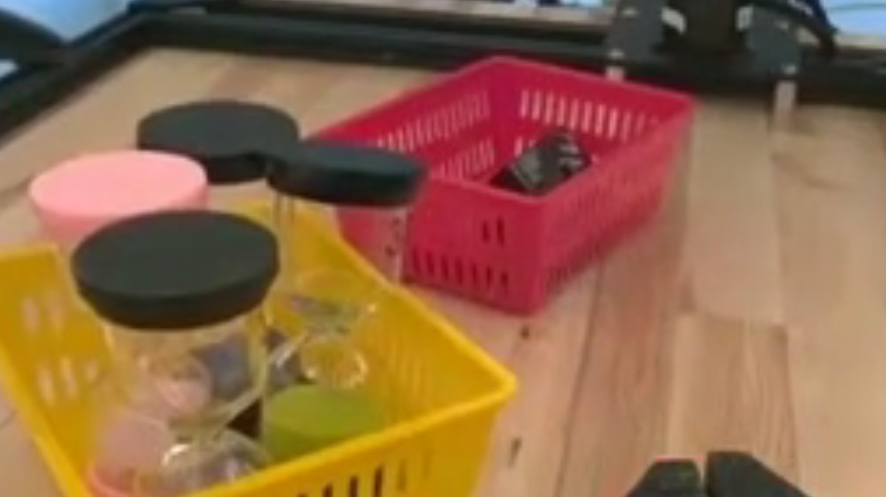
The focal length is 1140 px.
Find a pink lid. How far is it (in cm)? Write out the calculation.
Position in the image: (117, 197)
Endpoints: (36, 212), (194, 164)
Size in pixels = √((194 − 36)² + (212 − 164)²) = 165 px
True size ≈ 4.2 cm
Depth = focal length × true size ÷ size in pixels = 1140 × 4.2 ÷ 165 = 29.0 cm
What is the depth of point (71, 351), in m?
0.37
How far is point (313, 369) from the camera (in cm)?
33.0
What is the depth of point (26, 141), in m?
0.59
